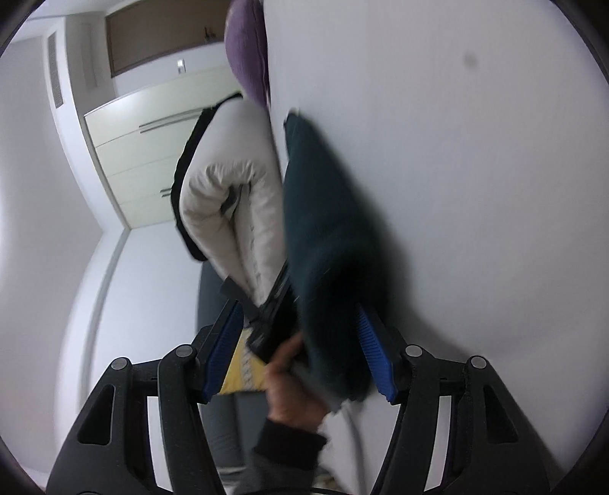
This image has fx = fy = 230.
**Question:** Quick one: depth of the point at x=175, y=260 in cm?
**Answer:** 230.0

**Question:** In terms of depth, which comes first from the camera: the point at x=106, y=288 or the point at x=190, y=358?
**Answer:** point at x=190, y=358

**Question:** What's the distance to the point at x=149, y=161 from the camera position in cm?
**Answer:** 201.7

